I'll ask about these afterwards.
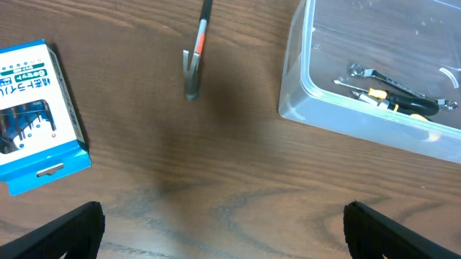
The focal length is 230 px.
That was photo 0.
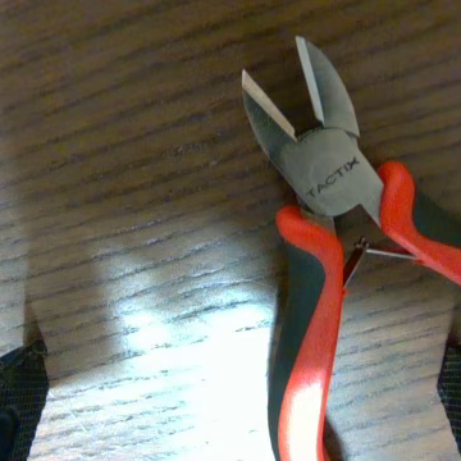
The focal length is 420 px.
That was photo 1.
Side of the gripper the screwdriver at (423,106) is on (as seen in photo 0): right
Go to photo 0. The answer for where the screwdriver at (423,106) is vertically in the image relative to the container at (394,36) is down.
